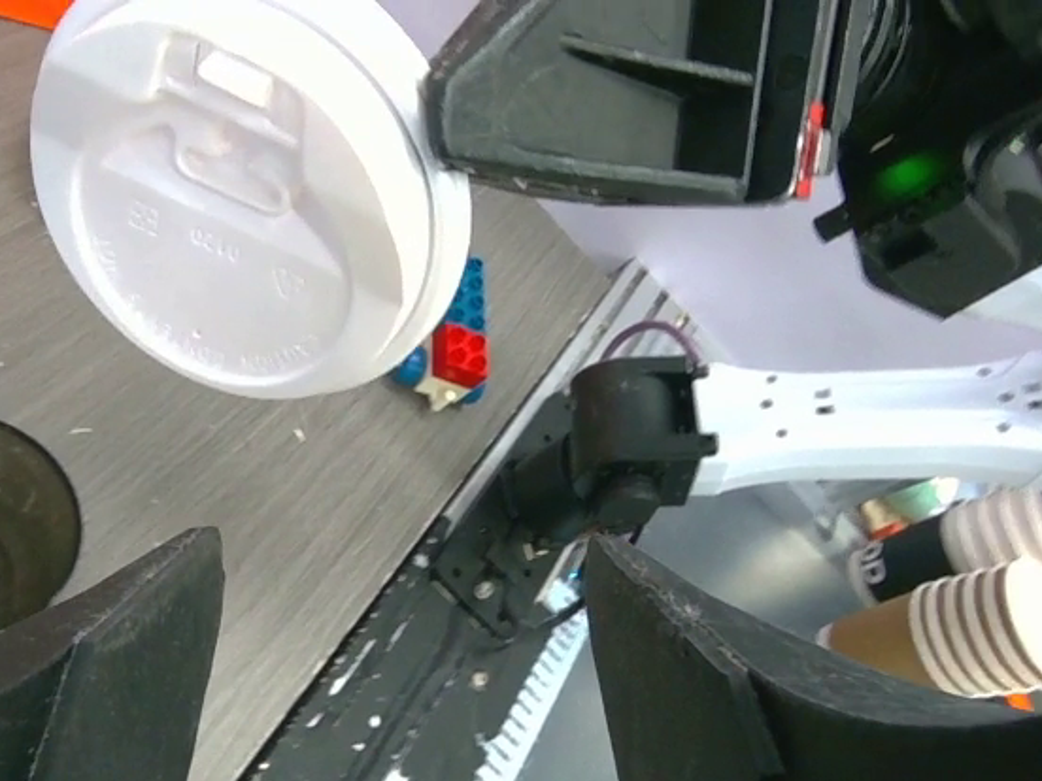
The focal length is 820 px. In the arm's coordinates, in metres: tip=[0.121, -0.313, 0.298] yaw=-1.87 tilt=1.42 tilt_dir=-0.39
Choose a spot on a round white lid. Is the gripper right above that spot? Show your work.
Round white lid: at (257, 208)
Spot straight below the gripper: (66, 768)
Error right in the picture ≈ -0.039 m (measured parallel to the ground, though from here the point appears right of the landing spot)
Error up in the picture ≈ 0.055 m
Picture right, in the arm's axes = (cos(yaw), sin(yaw)) = (cos(-1.87), sin(-1.87)) = (-0.295, -0.956)
Picture up, in the arm's axes = (-sin(yaw), cos(yaw)) = (0.956, -0.295)
Move = error right × picture right + error up × picture up = -0.039 × (-0.295, -0.956) + 0.055 × (0.956, -0.295) = (0.064, 0.021) m
New position = tip + move = (0.121, -0.313) + (0.064, 0.021) = (0.185, -0.292) m
Length of the move = √(0.064² + 0.021²) = 0.067 m
Lined up (within 0.02 m)? 0.067 ≥ 0.02, so no
